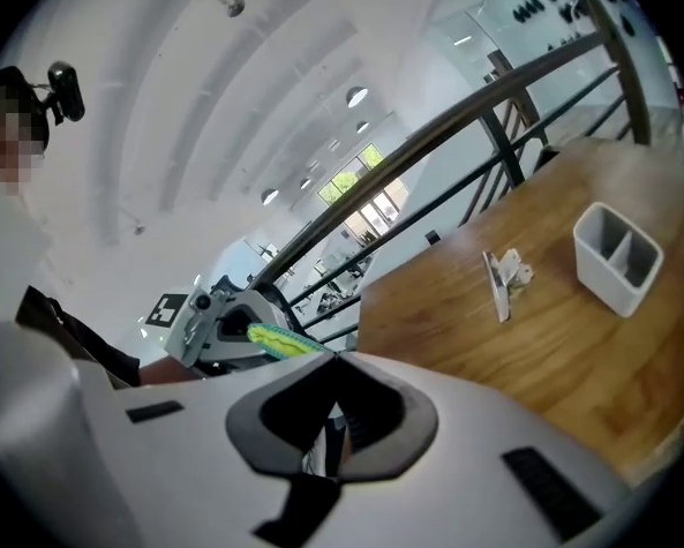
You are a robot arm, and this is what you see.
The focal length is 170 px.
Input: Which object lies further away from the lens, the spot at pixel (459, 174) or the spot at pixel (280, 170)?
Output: spot at pixel (280, 170)
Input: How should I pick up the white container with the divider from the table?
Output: Grip it gently by its rim or sides and keep it upright.
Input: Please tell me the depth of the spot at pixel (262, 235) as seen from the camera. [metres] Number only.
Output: 6.59
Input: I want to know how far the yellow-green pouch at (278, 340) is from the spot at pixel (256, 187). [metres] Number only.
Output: 6.85
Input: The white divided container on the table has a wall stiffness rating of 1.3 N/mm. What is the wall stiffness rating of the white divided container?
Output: 1.3 N/mm
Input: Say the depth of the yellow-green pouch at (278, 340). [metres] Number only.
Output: 0.12
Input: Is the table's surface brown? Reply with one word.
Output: Yes
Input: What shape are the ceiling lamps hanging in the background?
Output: Round and dome-like
